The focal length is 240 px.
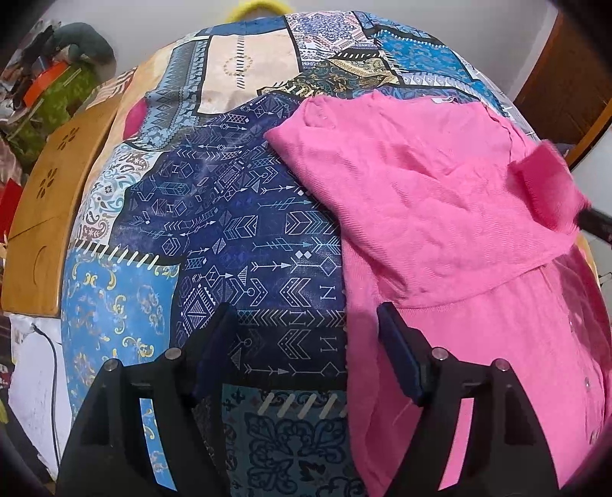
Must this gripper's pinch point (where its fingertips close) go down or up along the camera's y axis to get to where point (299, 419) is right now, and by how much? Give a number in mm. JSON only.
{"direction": "down", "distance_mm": 49}

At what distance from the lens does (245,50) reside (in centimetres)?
31.7

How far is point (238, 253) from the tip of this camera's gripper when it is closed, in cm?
5.0

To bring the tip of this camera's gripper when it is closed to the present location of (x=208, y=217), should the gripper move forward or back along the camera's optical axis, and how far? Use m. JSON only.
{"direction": "forward", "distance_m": 0.030}

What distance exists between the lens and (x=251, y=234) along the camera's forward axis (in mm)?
138

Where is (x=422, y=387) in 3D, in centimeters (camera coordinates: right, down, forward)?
(3.8, 4.6, 6.1)

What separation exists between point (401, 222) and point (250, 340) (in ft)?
0.33

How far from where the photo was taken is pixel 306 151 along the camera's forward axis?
138mm

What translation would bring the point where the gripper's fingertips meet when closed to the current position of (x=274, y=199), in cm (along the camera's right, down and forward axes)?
(-2.0, -6.4, 1.4)

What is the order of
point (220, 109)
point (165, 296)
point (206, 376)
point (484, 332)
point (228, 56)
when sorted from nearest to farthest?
point (206, 376) → point (484, 332) → point (165, 296) → point (220, 109) → point (228, 56)

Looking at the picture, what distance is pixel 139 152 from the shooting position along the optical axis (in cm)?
20.3

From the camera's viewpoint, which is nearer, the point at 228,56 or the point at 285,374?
the point at 285,374

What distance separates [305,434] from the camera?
8.7cm

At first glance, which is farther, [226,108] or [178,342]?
[226,108]

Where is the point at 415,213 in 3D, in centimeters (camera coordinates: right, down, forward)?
(6.2, -1.9, 12.4)

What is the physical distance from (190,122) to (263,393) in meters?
0.32

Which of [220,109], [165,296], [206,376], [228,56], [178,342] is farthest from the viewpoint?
[228,56]

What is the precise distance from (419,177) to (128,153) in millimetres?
290

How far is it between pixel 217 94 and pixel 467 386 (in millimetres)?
393

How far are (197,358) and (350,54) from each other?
0.45 m

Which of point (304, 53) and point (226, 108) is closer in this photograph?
point (226, 108)

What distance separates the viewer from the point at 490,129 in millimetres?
174

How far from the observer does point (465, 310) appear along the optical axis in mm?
103

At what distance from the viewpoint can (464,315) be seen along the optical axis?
0.10 metres

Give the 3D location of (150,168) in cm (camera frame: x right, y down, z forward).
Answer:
(-15.6, -7.7, 18.6)

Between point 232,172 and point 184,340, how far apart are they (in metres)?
0.13

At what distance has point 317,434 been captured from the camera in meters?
0.09
